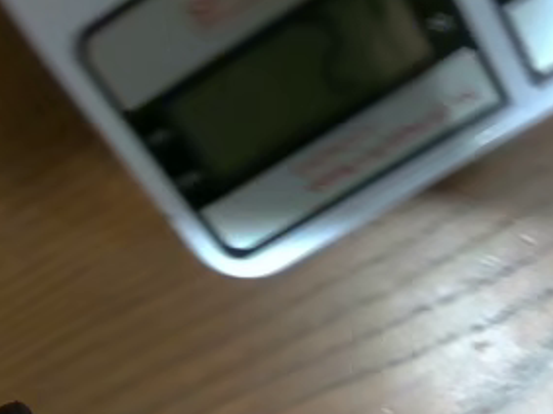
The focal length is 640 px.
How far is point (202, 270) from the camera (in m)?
0.15
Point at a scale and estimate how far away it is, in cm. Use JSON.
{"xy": [303, 30], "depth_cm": 12.1}
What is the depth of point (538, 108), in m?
0.13
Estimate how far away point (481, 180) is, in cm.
15.0
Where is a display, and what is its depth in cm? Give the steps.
Position in the image: (346, 47)
Edge pixels: (191, 146), (409, 9)
Span in pixels = √((409 - 191)² + (146 - 9)²) = 257 px
True span ≈ 5.1 cm
Depth = focal length × true span / span in pixels = 640 × 5.1 / 257 = 12.7 cm
